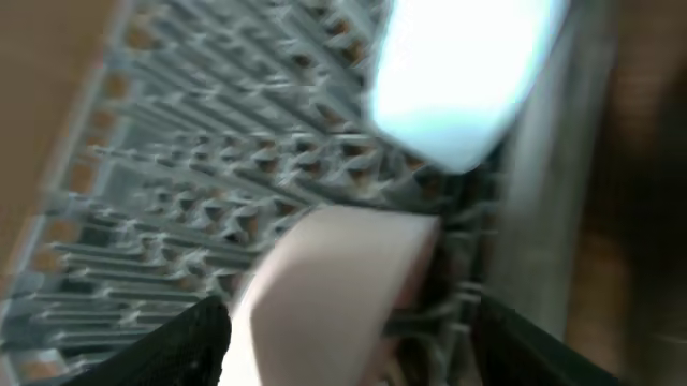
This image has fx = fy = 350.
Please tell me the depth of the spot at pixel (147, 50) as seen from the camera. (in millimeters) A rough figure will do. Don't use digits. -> Four hundred forty-four millimetres.
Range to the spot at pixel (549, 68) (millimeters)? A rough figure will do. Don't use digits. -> One hundred one millimetres.
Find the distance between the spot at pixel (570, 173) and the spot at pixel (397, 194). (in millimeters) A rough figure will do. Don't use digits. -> Ninety-one millimetres.
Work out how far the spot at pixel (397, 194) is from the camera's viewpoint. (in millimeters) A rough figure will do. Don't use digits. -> Two hundred eleven millimetres.
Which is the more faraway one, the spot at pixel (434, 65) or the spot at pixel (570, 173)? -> The spot at pixel (570, 173).
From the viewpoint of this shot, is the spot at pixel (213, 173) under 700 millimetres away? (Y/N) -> Y.
